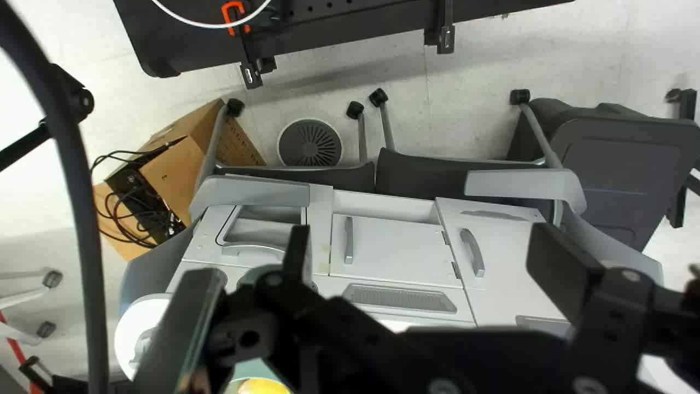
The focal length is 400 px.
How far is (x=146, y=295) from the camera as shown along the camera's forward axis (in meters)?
0.645

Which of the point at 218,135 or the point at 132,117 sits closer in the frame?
the point at 218,135

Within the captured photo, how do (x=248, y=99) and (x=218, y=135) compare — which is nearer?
(x=218, y=135)

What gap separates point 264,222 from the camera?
806 mm

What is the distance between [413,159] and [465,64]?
1.763 feet

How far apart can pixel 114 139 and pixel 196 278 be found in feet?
5.354

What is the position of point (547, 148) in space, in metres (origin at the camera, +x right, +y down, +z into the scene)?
(0.497, -0.124, 1.010)

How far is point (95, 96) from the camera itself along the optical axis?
4.650 feet

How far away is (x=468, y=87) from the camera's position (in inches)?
53.51

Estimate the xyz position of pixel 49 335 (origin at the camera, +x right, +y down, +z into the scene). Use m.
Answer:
(-1.517, 0.699, 2.030)

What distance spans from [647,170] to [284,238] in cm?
109.2

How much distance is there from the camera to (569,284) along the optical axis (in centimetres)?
13.5

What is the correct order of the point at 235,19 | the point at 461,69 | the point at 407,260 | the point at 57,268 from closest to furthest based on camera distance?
1. the point at 235,19
2. the point at 407,260
3. the point at 461,69
4. the point at 57,268

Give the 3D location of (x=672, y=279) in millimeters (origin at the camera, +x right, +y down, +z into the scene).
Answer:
(1494, 382, 1861)

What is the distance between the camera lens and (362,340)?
0.086 metres

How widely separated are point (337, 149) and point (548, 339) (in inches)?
53.96

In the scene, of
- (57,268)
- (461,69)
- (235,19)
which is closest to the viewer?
(235,19)

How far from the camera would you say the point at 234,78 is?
1.363m

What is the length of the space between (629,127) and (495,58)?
0.442 meters

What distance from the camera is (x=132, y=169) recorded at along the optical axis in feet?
3.613

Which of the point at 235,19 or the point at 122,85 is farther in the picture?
the point at 122,85

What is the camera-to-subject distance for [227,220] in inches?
30.94

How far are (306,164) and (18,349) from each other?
183.5 centimetres
